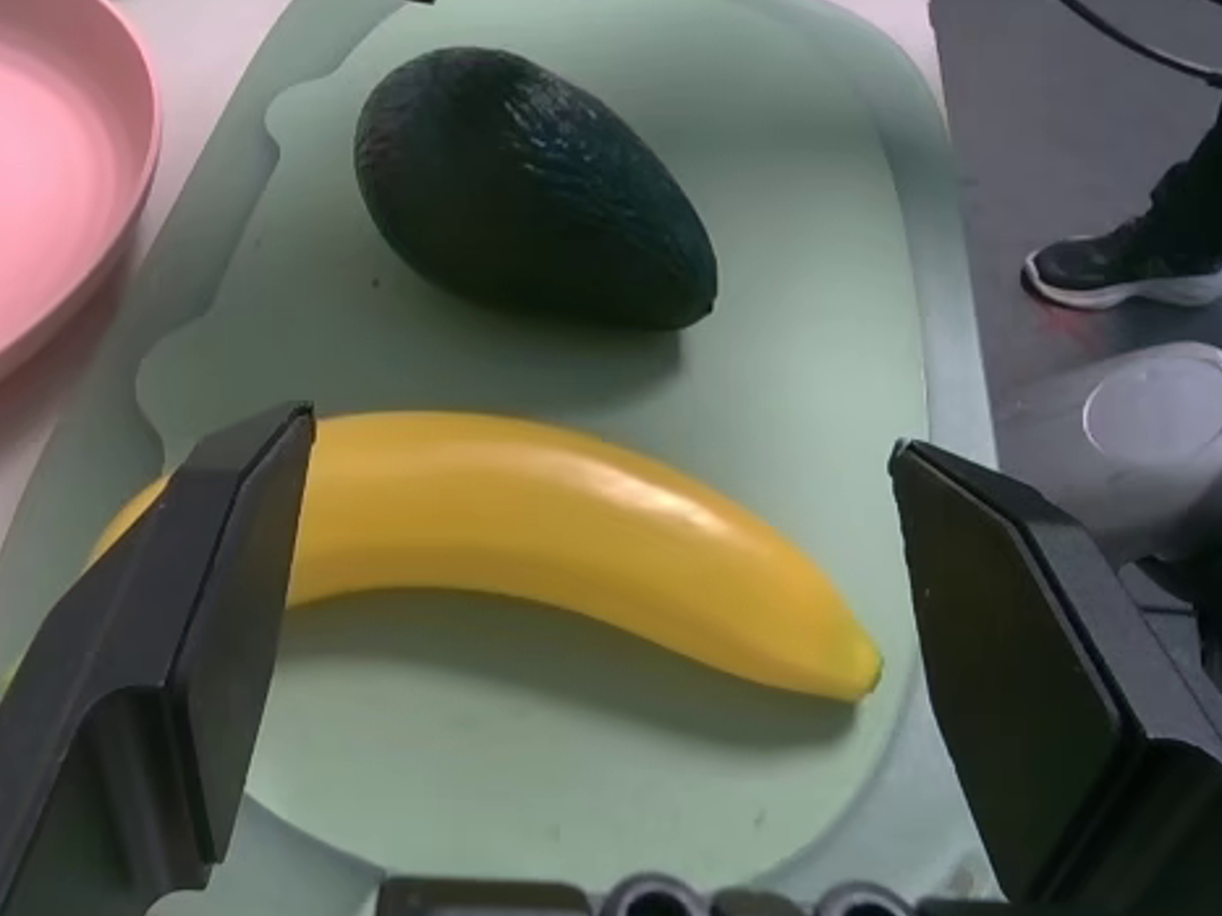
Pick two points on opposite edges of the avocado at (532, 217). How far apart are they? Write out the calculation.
Real span: about 4.8 cm
Edge pixels: (489, 304), (592, 98)
Span in pixels = sqrt((592 - 489)^2 + (304 - 98)^2) = 230 px
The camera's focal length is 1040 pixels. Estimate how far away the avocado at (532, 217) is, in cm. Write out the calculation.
Depth = focal length * real span / span in pixels = 1040 * 4.8 / 230 = 21.7 cm
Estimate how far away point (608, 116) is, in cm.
21.5
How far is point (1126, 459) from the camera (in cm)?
38.1
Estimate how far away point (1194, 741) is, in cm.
7.6
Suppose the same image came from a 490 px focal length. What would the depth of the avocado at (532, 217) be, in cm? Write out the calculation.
Depth = focal length * real span / span in pixels = 490 * 4.8 / 230 = 10.2 cm
